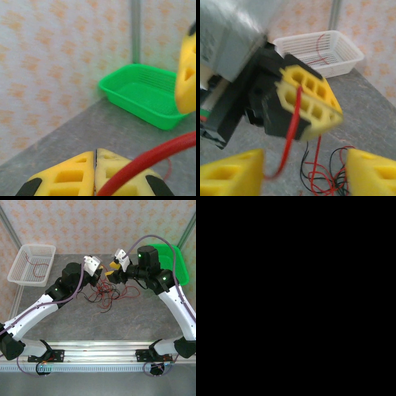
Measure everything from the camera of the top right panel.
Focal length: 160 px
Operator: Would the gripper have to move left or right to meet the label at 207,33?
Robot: left
